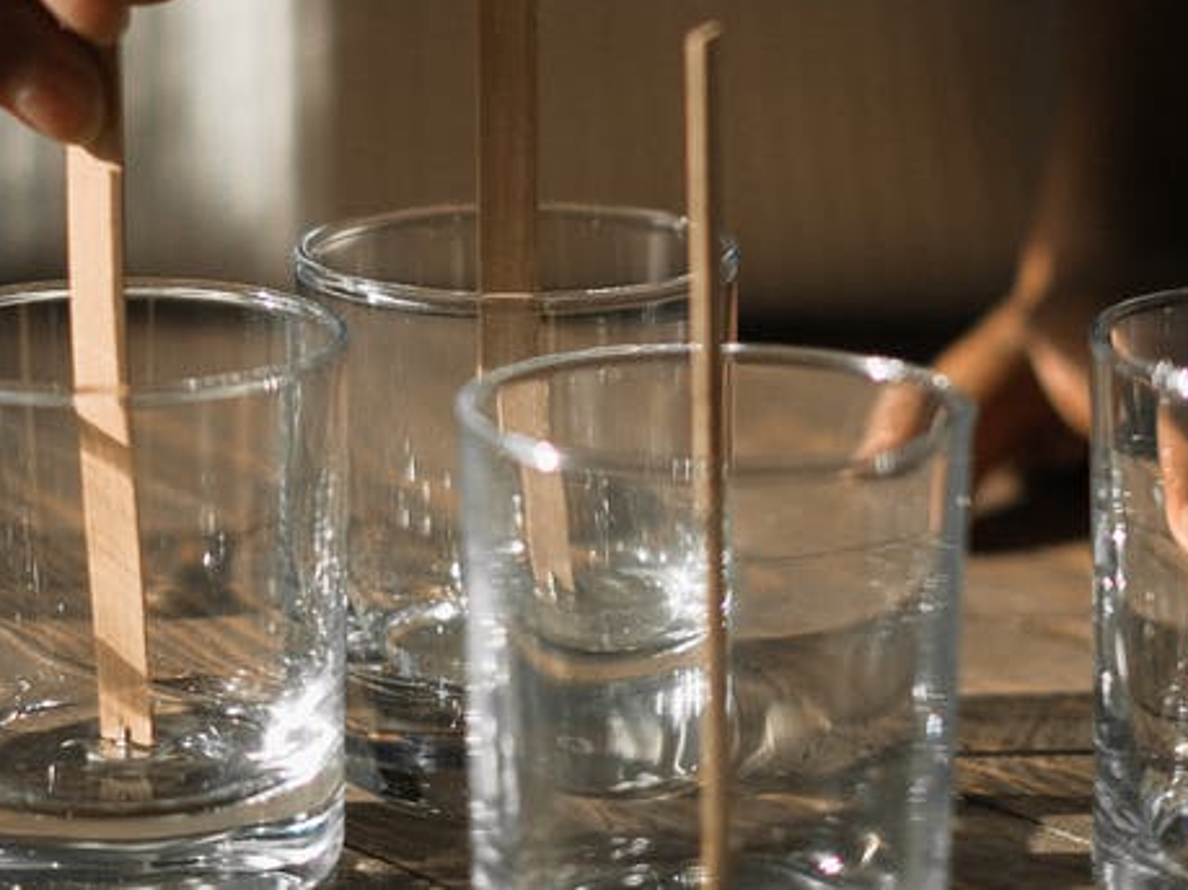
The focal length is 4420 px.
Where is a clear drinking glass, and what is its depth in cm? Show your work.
Pixel: (418, 446)
Edges: (355, 782), (542, 210)
Size in the image = sqrt((542 - 355)^2 + (782 - 210)^2) = 602 px
Real size: about 10.0 cm
Distance from the camera = focal length * real size / size in the image = 4420 * 10.0 / 602 = 73.4 cm
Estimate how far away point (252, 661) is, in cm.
68.2
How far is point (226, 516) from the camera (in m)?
0.680
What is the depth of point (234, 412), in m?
0.675
